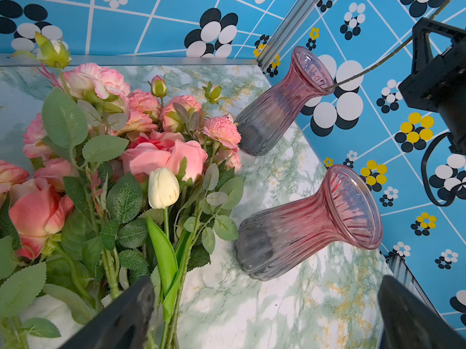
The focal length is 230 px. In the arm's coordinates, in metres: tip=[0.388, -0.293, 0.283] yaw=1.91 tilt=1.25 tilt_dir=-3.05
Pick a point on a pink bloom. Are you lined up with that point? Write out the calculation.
Pink bloom: pixel (220, 128)
Spot straight below the gripper: (122, 336)
Offset right in the image ~ 0.033 m
Offset up in the image ~ 0.246 m
Image right, in the arm's axes = (cos(yaw), sin(yaw)) = (cos(1.91), sin(1.91)) = (-0.333, 0.943)
Image up, in the arm's axes = (-sin(yaw), cos(yaw)) = (-0.943, -0.333)
Move = offset right * image right + offset up * image up = 0.033 * (-0.333, 0.943) + 0.246 * (-0.943, -0.333) = (-0.243, -0.051) m
Goal = tip + move = (0.388, -0.293) + (-0.243, -0.051) = (0.145, -0.344) m
Distance to move = sqrt((-0.243)**2 + (-0.051)**2) = 0.248 m
Lined up (within 0.02 m)? 0.248 >= 0.02, so no
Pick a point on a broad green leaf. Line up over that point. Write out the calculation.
Broad green leaf: pixel (19, 290)
Spot straight below the gripper: (122, 336)
Offset right in the image ~ -0.102 m
Offset up in the image ~ 0.026 m
Image right, in the arm's axes = (cos(yaw), sin(yaw)) = (cos(1.91), sin(1.91)) = (-0.333, 0.943)
Image up, in the arm's axes = (-sin(yaw), cos(yaw)) = (-0.943, -0.333)
Move = offset right * image right + offset up * image up = -0.102 * (-0.333, 0.943) + 0.026 * (-0.943, -0.333) = (0.009, -0.105) m
Goal = tip + move = (0.388, -0.293) + (0.009, -0.105) = (0.397, -0.398) m
Distance to move = sqrt(0.009**2 + (-0.105)**2) = 0.105 m
Lined up before the move (within 0.02 m)? 0.105 >= 0.02, so no
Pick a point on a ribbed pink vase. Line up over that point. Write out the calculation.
Ribbed pink vase: pixel (288, 232)
Spot straight below the gripper: (122, 336)
Offset right in the image ~ 0.141 m
Offset up in the image ~ 0.104 m
Image right, in the arm's axes = (cos(yaw), sin(yaw)) = (cos(1.91), sin(1.91)) = (-0.333, 0.943)
Image up, in the arm's axes = (-sin(yaw), cos(yaw)) = (-0.943, -0.333)
Move = offset right * image right + offset up * image up = 0.141 * (-0.333, 0.943) + 0.104 * (-0.943, -0.333) = (-0.145, 0.098) m
Goal = tip + move = (0.388, -0.293) + (-0.145, 0.098) = (0.243, -0.195) m
Distance to move = sqrt((-0.145)**2 + 0.098**2) = 0.175 m
Lined up before the move (within 0.02 m)? 0.175 >= 0.02, so no
